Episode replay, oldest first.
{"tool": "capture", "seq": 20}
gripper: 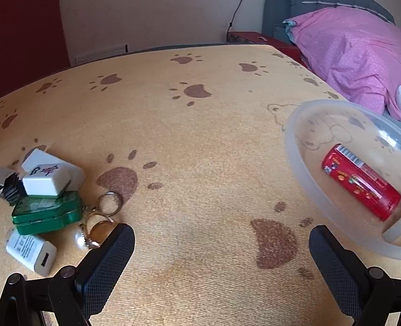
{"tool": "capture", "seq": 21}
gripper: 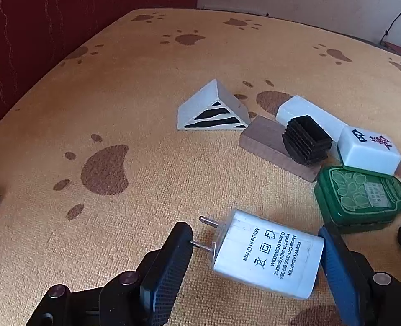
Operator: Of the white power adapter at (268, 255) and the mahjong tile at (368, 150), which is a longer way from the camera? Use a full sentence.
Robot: Of the pair the white power adapter at (268, 255) and the mahjong tile at (368, 150), the one farther out is the mahjong tile.
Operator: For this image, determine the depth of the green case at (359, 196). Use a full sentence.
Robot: The camera sees the green case at (359, 196) at a depth of 13.2 centimetres.
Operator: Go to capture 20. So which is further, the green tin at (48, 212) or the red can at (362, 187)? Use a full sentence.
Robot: Given the green tin at (48, 212) and the red can at (362, 187), the farther one from the lens is the red can.
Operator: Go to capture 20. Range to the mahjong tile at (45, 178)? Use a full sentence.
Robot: From the lens, the mahjong tile at (45, 178) is about 14.5 centimetres away.
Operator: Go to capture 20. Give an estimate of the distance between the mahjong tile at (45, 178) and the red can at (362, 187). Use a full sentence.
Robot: The mahjong tile at (45, 178) and the red can at (362, 187) are 27.8 centimetres apart.
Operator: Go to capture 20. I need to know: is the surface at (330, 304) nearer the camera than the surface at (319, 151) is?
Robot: yep
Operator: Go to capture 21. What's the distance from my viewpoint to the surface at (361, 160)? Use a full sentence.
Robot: From where the picture was taken, the surface at (361, 160) is about 13.9 centimetres away.
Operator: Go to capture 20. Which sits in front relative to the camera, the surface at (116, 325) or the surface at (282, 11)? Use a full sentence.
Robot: Of the surface at (116, 325) and the surface at (282, 11), the shallower in depth is the surface at (116, 325).
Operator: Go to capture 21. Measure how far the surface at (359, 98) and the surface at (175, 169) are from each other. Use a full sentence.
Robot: A straight line from the surface at (359, 98) to the surface at (175, 169) would be 21.6 centimetres long.
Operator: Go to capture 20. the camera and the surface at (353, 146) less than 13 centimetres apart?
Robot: nope
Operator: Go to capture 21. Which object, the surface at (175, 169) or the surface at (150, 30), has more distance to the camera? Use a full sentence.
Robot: Out of the surface at (175, 169) and the surface at (150, 30), the one further from the camera is the surface at (150, 30).
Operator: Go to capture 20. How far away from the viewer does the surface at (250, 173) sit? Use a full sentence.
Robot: The surface at (250, 173) has a depth from the camera of 20.4 centimetres.
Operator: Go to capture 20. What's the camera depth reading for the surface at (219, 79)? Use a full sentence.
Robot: The estimated depth of the surface at (219, 79) from the camera is 33.6 centimetres.
